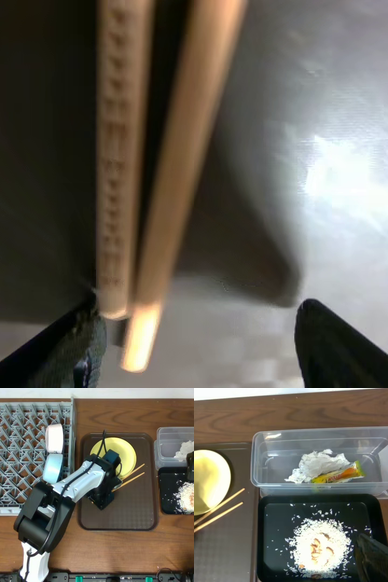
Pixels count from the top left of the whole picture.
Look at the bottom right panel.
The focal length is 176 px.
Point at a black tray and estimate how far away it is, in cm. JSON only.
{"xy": [272, 512], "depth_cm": 43.5}
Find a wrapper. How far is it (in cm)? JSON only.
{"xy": [337, 473], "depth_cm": 42.7}
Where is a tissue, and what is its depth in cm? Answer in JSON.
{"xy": [318, 463], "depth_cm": 44.0}
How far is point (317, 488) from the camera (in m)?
0.375
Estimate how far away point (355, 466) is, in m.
0.428
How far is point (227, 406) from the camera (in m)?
0.570
